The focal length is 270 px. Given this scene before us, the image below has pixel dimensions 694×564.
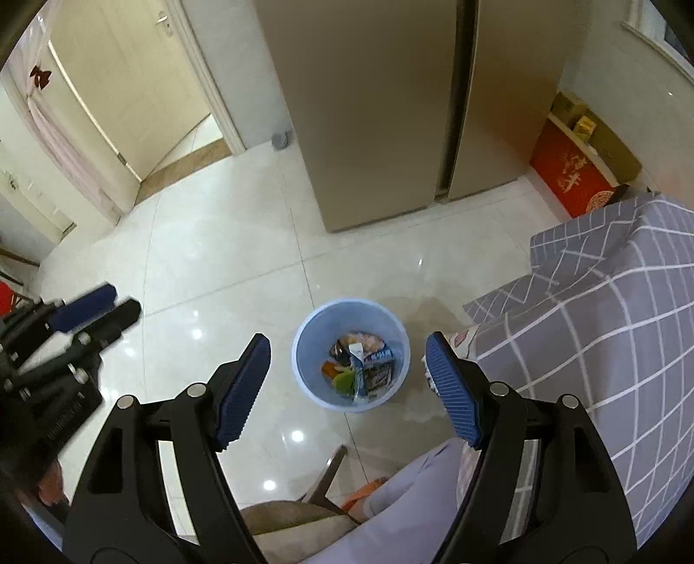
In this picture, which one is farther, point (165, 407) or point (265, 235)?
point (265, 235)

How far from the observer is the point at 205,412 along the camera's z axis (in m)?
0.065

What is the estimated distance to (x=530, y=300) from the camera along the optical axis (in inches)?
10.25

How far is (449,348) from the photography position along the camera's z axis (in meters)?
0.099

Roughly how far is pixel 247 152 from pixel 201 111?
851mm

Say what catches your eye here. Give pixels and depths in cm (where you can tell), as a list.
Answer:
- blue sachet (356, 353): 70.7 cm
- bin (303, 368): 55.2 cm
- checked cloth (607, 313)

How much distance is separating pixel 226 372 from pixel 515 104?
0.940 m

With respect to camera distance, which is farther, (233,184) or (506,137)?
(233,184)

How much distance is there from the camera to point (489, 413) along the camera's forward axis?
0.066 meters

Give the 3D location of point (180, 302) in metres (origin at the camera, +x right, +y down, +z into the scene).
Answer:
(-0.674, 0.138, 0.912)

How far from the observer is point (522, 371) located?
0.423 feet

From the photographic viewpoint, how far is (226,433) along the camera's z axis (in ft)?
0.208

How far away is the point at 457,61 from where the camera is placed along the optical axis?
1.554ft

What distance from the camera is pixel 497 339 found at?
0.147 m

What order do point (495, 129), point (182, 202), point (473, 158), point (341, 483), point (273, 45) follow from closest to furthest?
point (273, 45)
point (341, 483)
point (495, 129)
point (473, 158)
point (182, 202)

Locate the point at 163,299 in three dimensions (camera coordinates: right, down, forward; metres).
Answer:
(-0.782, 0.135, 0.926)

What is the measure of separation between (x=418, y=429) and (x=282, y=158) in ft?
4.117

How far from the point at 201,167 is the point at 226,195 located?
1.268 feet
